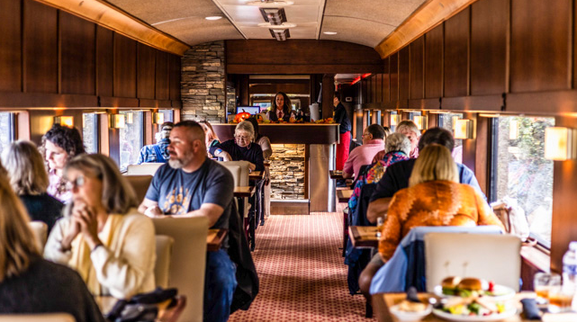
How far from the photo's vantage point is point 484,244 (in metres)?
3.43

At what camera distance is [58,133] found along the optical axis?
15.7ft

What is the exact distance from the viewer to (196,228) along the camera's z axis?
3.70m

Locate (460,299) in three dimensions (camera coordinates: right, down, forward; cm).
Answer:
(73, 59, 289)

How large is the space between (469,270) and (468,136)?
291 centimetres

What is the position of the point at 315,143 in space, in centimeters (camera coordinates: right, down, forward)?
(44, -29, 1116)

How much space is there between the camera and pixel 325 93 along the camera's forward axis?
48.1 ft

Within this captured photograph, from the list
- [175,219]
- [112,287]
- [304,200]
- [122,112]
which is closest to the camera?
[112,287]

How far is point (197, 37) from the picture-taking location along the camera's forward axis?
1157cm

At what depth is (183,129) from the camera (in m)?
4.64

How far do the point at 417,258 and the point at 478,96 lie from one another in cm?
249

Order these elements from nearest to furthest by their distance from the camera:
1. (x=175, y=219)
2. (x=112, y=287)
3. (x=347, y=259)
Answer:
(x=112, y=287), (x=175, y=219), (x=347, y=259)

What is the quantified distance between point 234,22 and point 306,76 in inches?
317

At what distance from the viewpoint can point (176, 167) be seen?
182 inches

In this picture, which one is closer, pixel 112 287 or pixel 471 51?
pixel 112 287

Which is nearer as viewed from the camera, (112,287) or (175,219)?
(112,287)

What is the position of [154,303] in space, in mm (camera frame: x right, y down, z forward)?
(-564, 599, 2884)

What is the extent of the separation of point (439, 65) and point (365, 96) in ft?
28.8

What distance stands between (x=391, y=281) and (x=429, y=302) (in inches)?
30.9

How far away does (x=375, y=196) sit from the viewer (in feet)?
16.0

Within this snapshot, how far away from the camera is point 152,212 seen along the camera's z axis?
14.5 feet

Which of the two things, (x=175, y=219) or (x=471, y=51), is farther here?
(x=471, y=51)

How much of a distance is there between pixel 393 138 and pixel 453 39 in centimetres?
156
